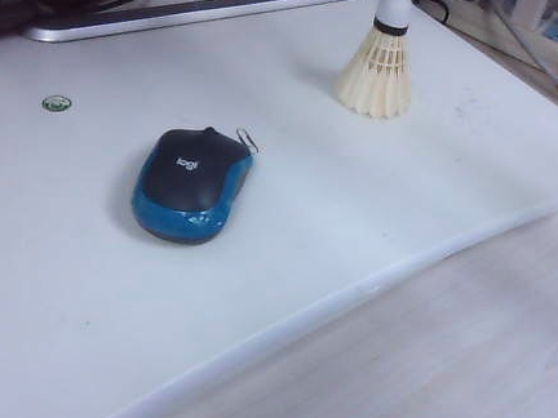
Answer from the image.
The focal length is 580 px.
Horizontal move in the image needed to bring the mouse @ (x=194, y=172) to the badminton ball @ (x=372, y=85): right.
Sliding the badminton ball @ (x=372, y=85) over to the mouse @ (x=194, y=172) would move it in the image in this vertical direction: down.
